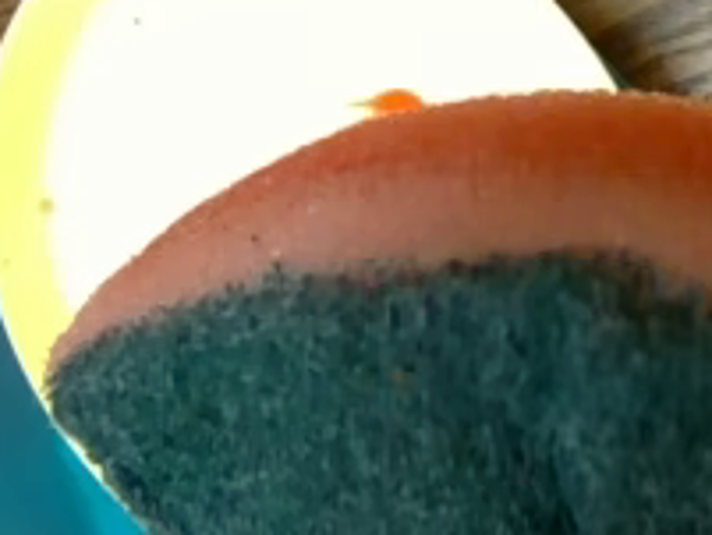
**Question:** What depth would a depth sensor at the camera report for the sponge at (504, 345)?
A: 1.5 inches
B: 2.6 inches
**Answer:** B

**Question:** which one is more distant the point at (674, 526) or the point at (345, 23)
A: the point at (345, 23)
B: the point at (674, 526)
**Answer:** A

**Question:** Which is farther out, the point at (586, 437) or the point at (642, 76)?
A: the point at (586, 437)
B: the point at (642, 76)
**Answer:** B

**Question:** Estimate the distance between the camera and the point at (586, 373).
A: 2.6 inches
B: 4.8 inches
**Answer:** A

